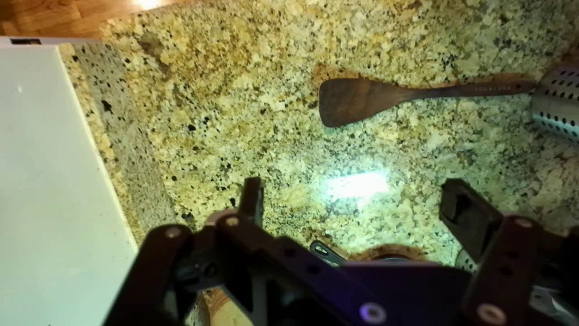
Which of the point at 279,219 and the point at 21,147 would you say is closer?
the point at 21,147

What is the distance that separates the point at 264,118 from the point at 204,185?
15.8cm

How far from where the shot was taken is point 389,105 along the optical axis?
1.654 feet

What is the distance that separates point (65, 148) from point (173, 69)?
0.614 ft

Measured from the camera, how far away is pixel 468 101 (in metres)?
0.504

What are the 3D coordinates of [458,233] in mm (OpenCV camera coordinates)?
(73, 30, 145)

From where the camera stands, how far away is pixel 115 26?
1.591ft

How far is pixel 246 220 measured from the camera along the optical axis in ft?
0.371

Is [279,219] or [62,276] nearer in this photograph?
[62,276]

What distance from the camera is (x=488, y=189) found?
549 mm

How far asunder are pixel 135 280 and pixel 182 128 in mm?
475

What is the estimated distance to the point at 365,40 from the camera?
1.580 ft

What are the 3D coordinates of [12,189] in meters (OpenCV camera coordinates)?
(-0.277, 0.025, 0.329)

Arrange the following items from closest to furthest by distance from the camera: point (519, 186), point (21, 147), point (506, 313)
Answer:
1. point (506, 313)
2. point (21, 147)
3. point (519, 186)

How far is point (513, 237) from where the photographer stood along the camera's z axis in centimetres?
10.0

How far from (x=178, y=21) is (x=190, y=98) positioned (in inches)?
4.32

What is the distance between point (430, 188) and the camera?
0.553 metres

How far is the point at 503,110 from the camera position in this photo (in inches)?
19.90

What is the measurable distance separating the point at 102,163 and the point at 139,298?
42.6cm

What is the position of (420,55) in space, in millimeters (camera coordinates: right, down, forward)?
(187, -159, 485)

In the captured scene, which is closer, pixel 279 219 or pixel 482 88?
pixel 482 88

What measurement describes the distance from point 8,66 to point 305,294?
1.365ft

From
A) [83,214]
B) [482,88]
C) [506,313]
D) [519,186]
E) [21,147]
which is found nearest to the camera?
[506,313]
